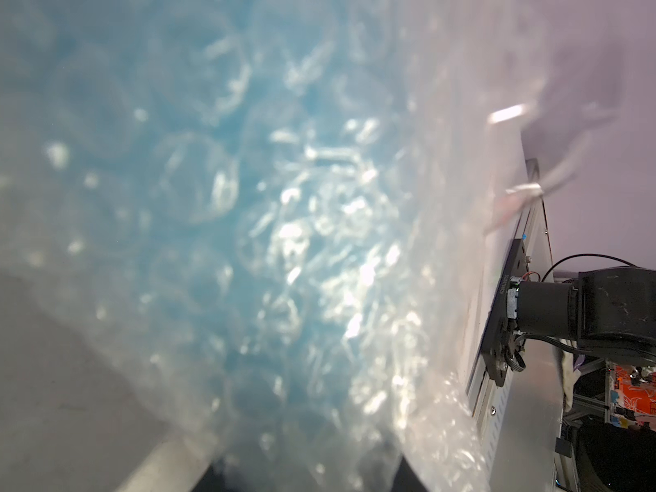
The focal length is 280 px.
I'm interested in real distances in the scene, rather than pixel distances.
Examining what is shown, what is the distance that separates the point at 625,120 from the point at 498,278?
33.7 cm

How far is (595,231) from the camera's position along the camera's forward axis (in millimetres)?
590

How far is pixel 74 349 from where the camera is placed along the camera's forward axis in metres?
0.08

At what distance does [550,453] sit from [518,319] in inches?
17.08

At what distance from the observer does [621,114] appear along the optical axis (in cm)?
44.4

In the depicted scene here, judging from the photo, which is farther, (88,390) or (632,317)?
(632,317)

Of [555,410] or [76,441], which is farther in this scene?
[555,410]

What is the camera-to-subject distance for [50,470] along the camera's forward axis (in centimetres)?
7.2

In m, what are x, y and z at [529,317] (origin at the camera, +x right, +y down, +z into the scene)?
(0.246, 0.082, 0.351)

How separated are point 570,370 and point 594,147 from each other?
20.81 inches

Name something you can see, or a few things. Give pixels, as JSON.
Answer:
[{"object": "blue glass", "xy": [223, 212]}]

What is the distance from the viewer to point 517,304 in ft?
1.18

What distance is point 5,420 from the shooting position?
0.216ft

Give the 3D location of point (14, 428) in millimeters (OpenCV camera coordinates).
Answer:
(-81, 44, 67)

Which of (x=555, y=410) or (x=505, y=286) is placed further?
(x=555, y=410)

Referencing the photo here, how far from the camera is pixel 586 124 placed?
473 mm

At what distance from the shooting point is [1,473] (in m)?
0.07
